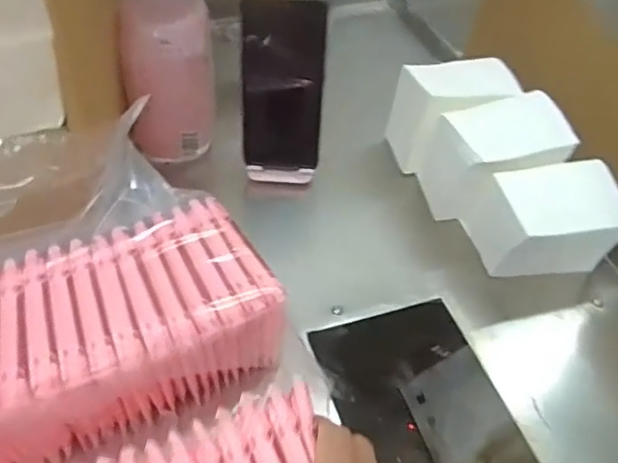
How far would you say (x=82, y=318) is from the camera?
0.369m

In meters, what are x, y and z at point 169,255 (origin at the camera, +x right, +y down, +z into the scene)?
(-0.101, 0.017, 0.409)

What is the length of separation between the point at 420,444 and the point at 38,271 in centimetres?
39.3

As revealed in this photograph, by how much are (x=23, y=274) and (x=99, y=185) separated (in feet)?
0.307

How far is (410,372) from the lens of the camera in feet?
2.031

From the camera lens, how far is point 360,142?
63.0 cm

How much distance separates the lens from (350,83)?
697mm

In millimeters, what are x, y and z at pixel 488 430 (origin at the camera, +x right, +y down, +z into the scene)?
(174, 192, 551)

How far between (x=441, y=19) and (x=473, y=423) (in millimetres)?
637

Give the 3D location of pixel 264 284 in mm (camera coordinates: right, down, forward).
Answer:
(-31, 37, 402)

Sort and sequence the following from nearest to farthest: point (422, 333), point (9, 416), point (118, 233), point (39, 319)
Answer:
point (9, 416)
point (39, 319)
point (118, 233)
point (422, 333)

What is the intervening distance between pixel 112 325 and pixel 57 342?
0.110 feet

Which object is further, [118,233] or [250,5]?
[250,5]

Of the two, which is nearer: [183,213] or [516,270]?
[183,213]

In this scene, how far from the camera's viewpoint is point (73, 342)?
35.5 cm

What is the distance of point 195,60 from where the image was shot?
51.3cm

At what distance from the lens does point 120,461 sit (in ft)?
1.000

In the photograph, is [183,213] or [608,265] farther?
[608,265]

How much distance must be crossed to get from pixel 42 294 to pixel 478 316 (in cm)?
34.1

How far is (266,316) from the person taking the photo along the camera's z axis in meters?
0.381

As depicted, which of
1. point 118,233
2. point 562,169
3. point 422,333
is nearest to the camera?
point 118,233

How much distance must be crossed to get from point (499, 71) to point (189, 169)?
0.326 metres

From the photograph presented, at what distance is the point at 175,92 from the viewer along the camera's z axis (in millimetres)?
534
